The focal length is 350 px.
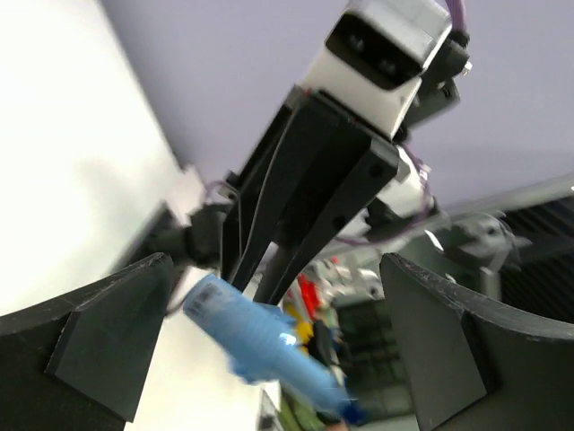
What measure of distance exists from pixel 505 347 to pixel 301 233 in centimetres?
13.2

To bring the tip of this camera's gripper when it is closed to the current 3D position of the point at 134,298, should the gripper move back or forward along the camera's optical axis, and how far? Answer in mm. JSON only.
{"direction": "back", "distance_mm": 35}

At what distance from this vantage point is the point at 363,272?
0.924 metres

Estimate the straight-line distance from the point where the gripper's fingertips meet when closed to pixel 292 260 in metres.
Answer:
0.037

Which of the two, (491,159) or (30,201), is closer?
(30,201)

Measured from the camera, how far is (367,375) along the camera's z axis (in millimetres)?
5155

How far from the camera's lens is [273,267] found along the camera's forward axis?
18.9 cm

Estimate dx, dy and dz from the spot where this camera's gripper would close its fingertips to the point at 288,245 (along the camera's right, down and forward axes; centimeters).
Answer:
(0.5, -0.3, 4.2)

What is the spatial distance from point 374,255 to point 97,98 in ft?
2.218

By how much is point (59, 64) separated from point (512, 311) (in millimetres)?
547

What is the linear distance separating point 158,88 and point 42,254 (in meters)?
0.468

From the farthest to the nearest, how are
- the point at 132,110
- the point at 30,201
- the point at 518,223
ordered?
the point at 518,223
the point at 132,110
the point at 30,201

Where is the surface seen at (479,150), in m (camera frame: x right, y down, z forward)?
(0.400, -0.148, 0.733)

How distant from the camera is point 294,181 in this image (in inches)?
7.00

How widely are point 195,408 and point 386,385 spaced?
518.0cm

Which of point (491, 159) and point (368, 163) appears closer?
point (368, 163)

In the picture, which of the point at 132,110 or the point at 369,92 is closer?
the point at 369,92

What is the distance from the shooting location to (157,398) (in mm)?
452

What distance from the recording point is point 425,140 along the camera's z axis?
725mm

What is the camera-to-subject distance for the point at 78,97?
46.1 cm

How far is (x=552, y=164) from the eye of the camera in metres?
0.747

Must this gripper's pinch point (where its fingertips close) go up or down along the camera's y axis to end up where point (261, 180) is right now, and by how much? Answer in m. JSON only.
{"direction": "up", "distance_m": 0.039}

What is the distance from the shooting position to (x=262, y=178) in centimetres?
20.0

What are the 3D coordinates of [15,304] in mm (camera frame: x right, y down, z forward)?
(-236, 73, 300)

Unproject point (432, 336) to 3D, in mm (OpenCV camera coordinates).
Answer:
(40, 32, 98)

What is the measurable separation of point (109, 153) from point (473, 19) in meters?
0.651

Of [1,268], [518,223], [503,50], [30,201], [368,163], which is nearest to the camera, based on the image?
[368,163]
